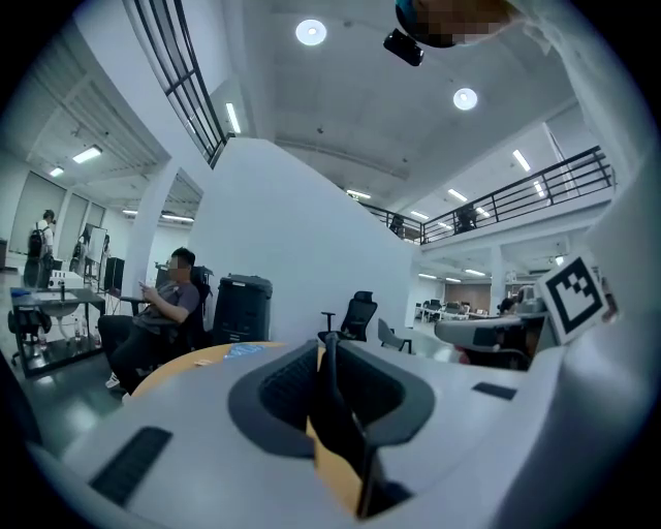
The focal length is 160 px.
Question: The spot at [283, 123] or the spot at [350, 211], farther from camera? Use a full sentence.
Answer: Of the spot at [283, 123] and the spot at [350, 211], the one farther from the camera is the spot at [283, 123].

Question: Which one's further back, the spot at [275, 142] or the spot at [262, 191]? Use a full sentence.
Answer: Of the two, the spot at [275, 142] and the spot at [262, 191], the farther is the spot at [275, 142].

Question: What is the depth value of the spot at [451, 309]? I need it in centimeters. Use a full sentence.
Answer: The picture puts the spot at [451, 309] at a depth of 564 centimetres.

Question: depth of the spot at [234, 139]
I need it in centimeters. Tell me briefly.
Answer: The spot at [234, 139] sits 220 centimetres from the camera.

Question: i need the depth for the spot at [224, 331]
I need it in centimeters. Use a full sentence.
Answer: The z-distance from the camera to the spot at [224, 331] is 134 centimetres.

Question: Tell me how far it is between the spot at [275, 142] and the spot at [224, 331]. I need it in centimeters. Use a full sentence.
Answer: The vector from the spot at [275, 142] to the spot at [224, 331] has a length of 617 centimetres.

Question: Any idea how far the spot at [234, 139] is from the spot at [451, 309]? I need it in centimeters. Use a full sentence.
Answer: Between the spot at [234, 139] and the spot at [451, 309], the distance is 901 centimetres.

